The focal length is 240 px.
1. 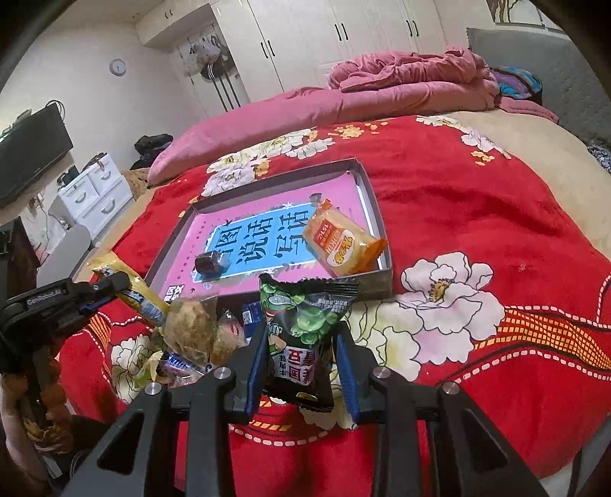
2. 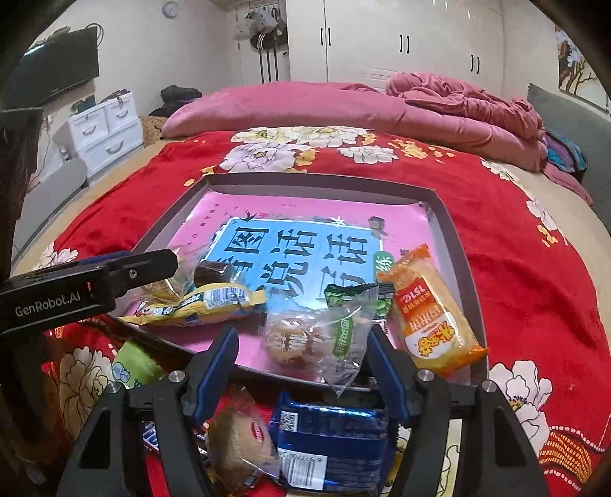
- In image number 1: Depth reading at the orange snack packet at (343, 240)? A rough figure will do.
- Maybe 206 mm.
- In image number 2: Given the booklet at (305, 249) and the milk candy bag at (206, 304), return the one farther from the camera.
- The farther one is the booklet.
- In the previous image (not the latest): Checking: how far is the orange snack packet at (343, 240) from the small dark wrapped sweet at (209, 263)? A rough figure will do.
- Straight line: 158 mm.
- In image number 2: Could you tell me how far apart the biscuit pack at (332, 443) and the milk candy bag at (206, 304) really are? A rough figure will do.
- Just about 117 mm.
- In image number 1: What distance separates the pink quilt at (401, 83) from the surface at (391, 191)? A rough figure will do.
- That's roughly 617 mm.
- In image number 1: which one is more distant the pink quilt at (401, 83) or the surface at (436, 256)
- Farther: the pink quilt at (401, 83)
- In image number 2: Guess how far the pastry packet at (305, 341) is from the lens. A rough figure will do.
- Maybe 124 mm.
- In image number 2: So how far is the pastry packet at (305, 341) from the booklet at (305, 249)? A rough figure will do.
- I'd say 110 mm.
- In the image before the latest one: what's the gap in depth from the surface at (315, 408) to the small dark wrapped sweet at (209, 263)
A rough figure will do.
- Approximately 153 mm.
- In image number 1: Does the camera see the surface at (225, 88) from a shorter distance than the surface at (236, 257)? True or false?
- false
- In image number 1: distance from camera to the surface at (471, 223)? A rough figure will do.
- Close to 214 mm.
